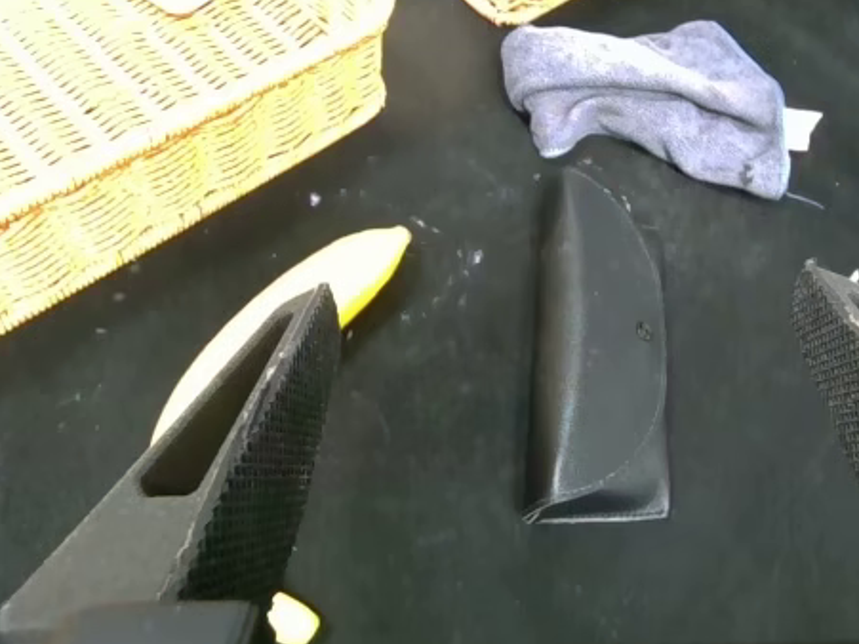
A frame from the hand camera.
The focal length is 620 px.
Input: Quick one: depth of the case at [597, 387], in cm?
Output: About 27.5 centimetres.
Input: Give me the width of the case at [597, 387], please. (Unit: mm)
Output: About 64 millimetres.
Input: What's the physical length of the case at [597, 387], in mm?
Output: About 169 millimetres.
